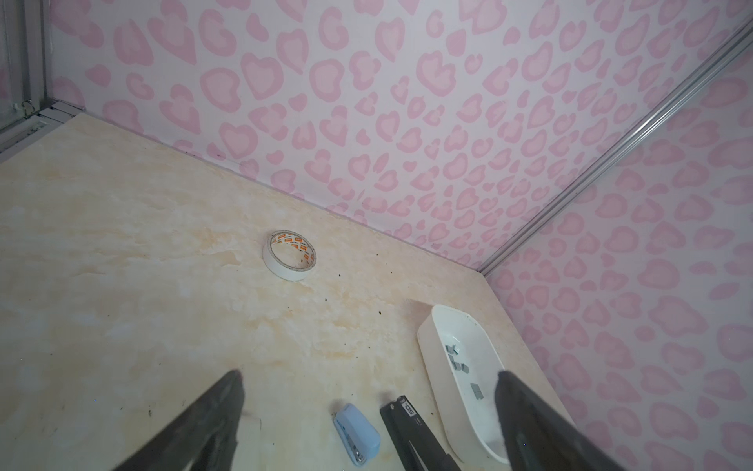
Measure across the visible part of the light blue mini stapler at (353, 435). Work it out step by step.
Physical span ≈ 4.4 cm
Edge pixels: (342, 442), (372, 425)
Span in pixels = √((372 - 342)² + (442 - 425)²) = 34 px
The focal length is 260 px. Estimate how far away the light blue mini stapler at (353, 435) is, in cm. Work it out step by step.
Depth = focal length · physical span / span in pixels = 260 · 4.4 / 34 = 33.6 cm
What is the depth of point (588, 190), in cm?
81.0
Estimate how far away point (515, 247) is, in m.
0.933
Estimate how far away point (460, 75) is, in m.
0.568
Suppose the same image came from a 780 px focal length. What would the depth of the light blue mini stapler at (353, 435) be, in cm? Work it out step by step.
Depth = focal length · physical span / span in pixels = 780 · 4.4 / 34 = 100.9 cm
